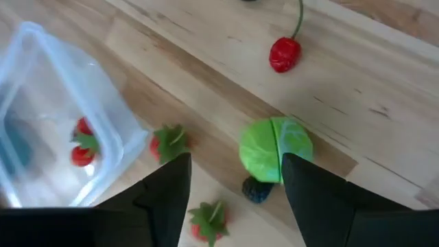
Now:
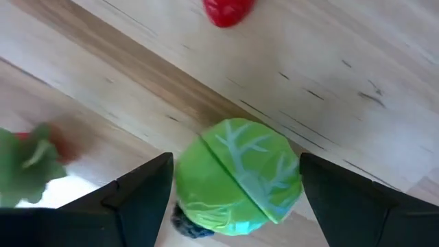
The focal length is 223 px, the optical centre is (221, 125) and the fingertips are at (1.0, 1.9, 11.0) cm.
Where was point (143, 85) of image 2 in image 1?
[233, 104]
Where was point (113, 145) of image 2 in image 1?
[213, 140]
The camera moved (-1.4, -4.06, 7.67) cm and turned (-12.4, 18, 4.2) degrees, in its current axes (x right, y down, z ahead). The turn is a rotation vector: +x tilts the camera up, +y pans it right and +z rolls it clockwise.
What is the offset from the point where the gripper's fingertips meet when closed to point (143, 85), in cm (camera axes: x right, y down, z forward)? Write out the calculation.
In image 1: (233, 104)
Lens distortion: small
Corrected for the turn = (233, 104) rotated by (12.4, -18, -4.2) degrees = (157, 53)
Disparity in y = 53 − 85 = -32 px
Pixels from centre = 53 − 125 = -72 px
Depth = (focal length × move down − pixels from centre × move ahead) / disparity = (223 × (-4.06) − (-72) × 7.67) / (-32) = (-905.38 − (-552.24)) / (-32) = -353.14 / (-32) = 11.0 cm
Right of the camera = (x − centre x) × depth / focal length = (143 − 221) × 11.0 / 223 = -3.8 cm
Down from the camera = (y − centre y) × depth / focal length = (85 − 125) × 11.0 / 223 = -2.0 cm
Offset = (right, down, depth) − fingertips = (-3.8, -2.0, 11.0) − (1.0, 1.9, 11.0) = (-4.8, -3.9, 0.0) cm
Between the fingers? no
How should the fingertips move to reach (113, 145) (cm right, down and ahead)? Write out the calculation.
In image 1: (213, 140)
Lens distortion: small
Corrected for the turn = (213, 140) rotated by (12.4, -18, -4.2) degrees = (138, 94)
Disparity in y = 94 − 145 = -51 px
Pixels from centre = 94 − 125 = -31 px
Depth = (focal length × move down − pixels from centre × move ahead) / disparity = (223 × (-4.06) − (-31) × 7.67) / (-51) = (-905.38 − (-237.77)) / (-51) = -667.61 / (-51) = 13.1 cm
Right of the camera = (x − centre x) × depth / focal length = (113 − 221) × 13.1 / 223 = -6.3 cm
Down from the camera = (y − centre y) × depth / focal length = (145 − 125) × 13.1 / 223 = 1.2 cm
Offset = (right, down, depth) − fingertips = (-6.3, 1.2, 13.1) − (1.0, 1.9, 11.0) = (-7.3, -0.7, 2.1) cm
Between the fingers? no
